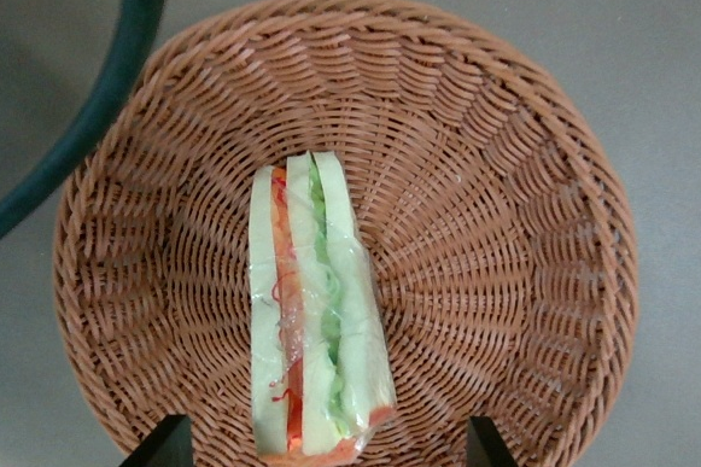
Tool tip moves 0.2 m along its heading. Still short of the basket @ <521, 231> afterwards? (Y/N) N
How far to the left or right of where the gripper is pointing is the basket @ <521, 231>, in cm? 9.7 cm right to line up with the basket @ <521, 231>.
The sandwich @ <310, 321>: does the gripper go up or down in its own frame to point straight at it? To aim directly at the sandwich @ <310, 321>, the end effector must shift, in its own frame, up.
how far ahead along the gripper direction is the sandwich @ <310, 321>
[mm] About 28 mm.
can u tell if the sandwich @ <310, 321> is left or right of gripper Confirmed: left.
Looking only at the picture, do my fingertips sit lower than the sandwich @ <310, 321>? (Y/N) Y.
